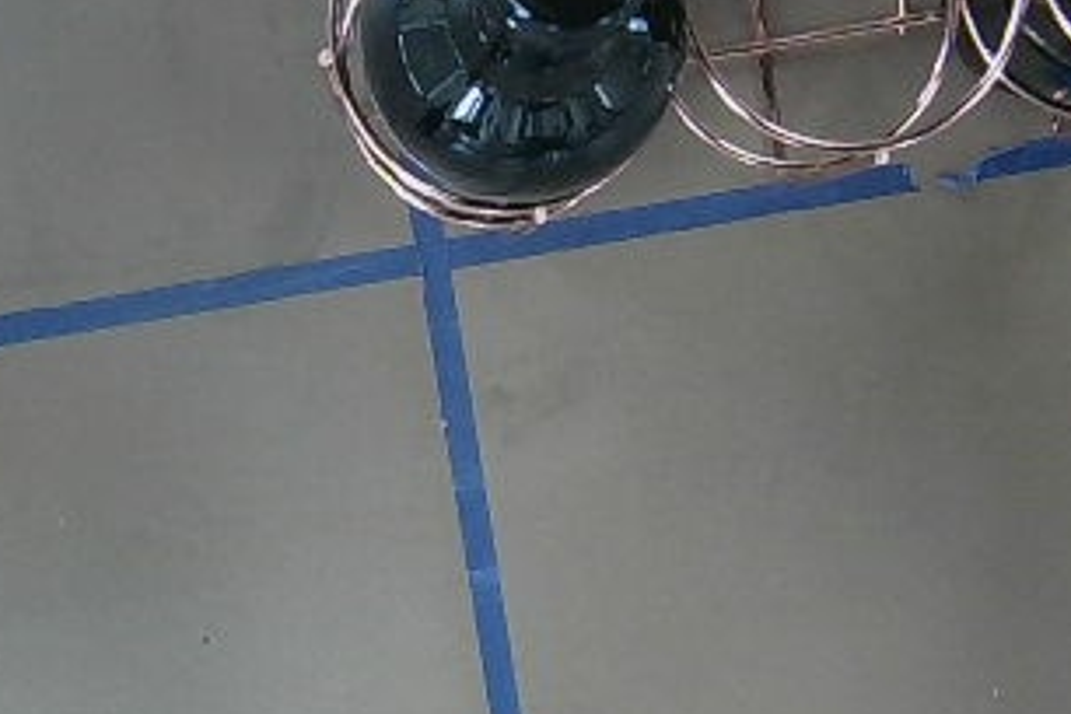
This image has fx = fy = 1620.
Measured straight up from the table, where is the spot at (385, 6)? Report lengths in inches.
6.3
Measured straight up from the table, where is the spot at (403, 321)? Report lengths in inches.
0.0
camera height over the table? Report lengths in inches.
20.4
